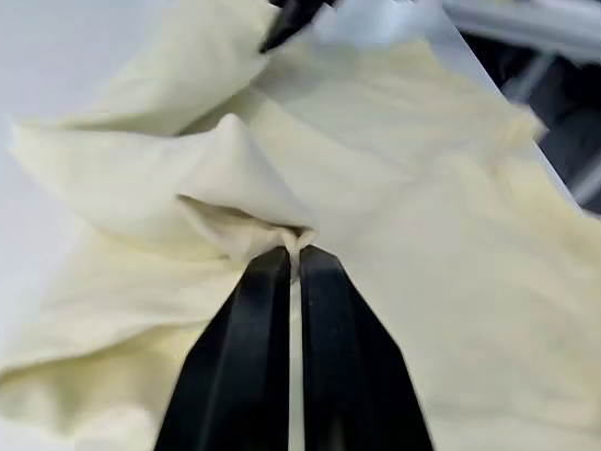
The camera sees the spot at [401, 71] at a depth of 34.9 cm.
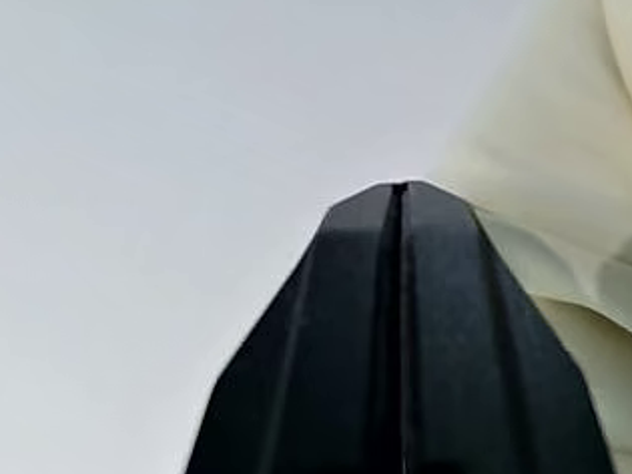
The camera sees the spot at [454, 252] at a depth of 7.1 cm.
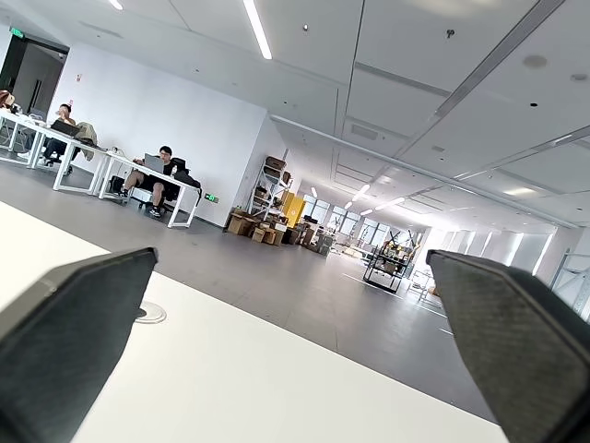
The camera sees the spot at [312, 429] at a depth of 27.8 cm.
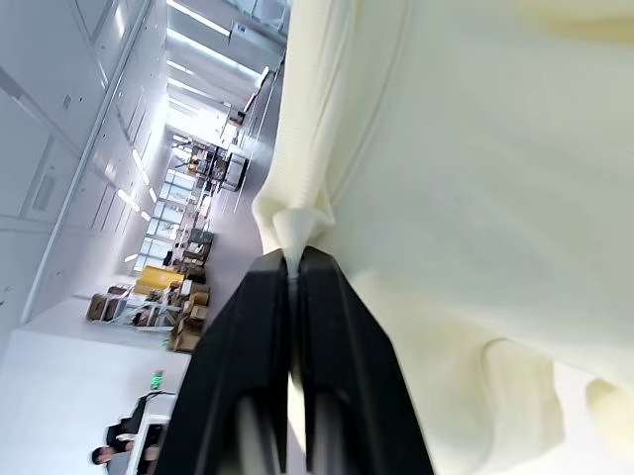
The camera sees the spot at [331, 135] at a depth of 9.1 cm.
